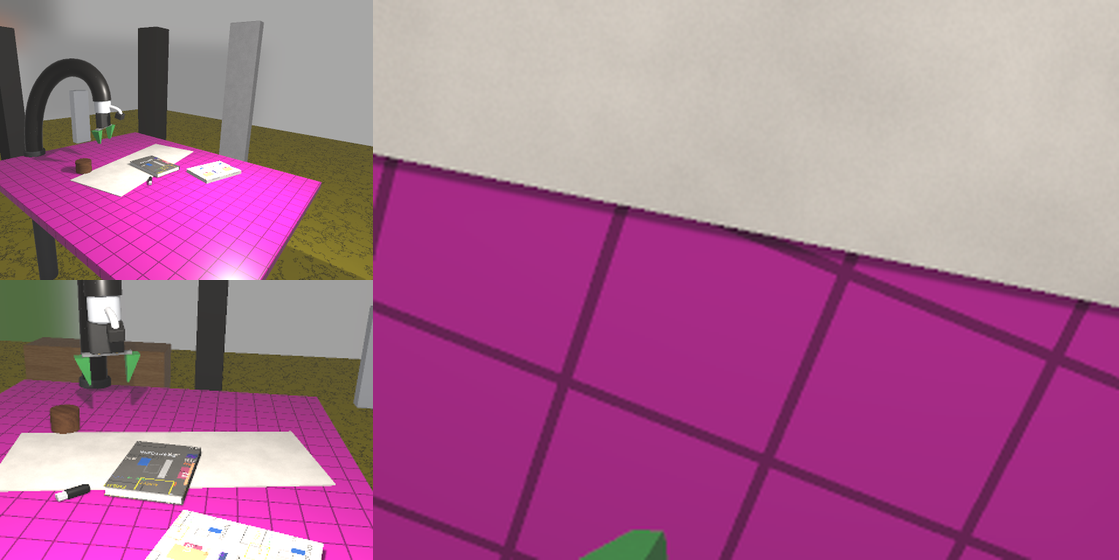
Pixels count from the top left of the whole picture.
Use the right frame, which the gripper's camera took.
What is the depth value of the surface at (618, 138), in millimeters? 216 mm
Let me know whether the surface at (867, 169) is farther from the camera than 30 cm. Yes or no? no
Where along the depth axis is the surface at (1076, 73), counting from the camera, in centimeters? 19.6 cm
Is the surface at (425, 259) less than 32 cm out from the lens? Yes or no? yes
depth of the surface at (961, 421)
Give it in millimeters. 225 mm
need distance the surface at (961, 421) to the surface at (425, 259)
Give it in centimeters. 12.0 cm
